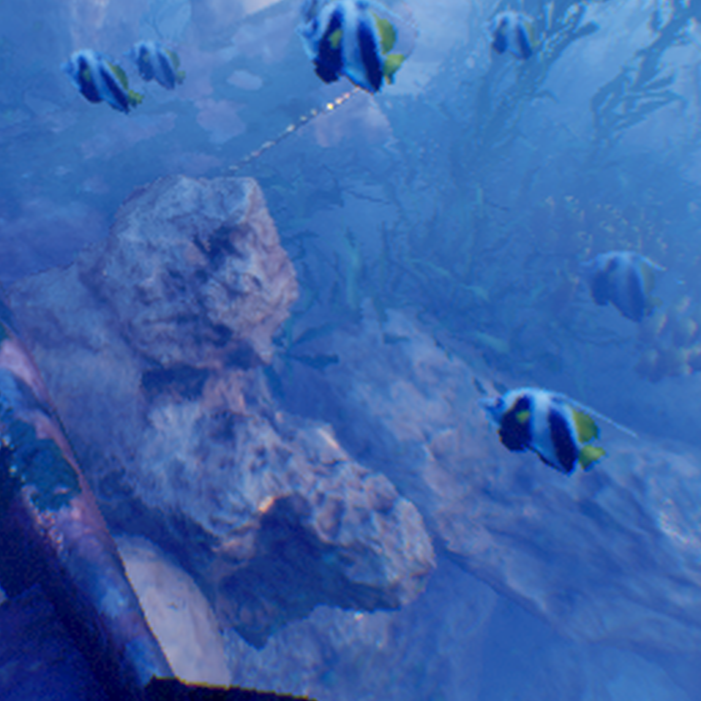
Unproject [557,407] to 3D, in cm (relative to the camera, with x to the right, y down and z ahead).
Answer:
(96, 23, 480)

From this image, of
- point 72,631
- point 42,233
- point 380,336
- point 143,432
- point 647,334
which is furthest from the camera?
point 647,334

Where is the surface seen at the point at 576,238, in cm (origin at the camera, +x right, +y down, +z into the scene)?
(257, -144, 1123)

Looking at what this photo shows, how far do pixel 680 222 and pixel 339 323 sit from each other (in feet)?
17.3

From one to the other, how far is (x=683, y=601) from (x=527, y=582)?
1.38 m

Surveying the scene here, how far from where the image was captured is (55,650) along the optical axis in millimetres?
4122

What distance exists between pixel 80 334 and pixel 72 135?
351 centimetres

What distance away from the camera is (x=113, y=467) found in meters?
6.43

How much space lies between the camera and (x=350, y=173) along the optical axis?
11.5 meters

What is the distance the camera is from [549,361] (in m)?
10.3

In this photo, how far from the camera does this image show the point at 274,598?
6900 mm

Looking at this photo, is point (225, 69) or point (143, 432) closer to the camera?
point (143, 432)

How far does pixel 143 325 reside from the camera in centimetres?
671

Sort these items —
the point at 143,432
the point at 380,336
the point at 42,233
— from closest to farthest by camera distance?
the point at 143,432 → the point at 42,233 → the point at 380,336

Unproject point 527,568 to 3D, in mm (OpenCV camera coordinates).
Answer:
(1588, 2021, 9811)

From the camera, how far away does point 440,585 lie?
408 inches

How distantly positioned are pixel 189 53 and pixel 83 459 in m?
5.60

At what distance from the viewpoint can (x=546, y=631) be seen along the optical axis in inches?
445

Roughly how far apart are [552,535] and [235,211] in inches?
194

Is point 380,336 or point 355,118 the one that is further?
point 355,118

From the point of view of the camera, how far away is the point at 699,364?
35.7ft

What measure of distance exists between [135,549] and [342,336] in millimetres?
3910

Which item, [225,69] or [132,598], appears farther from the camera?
[225,69]
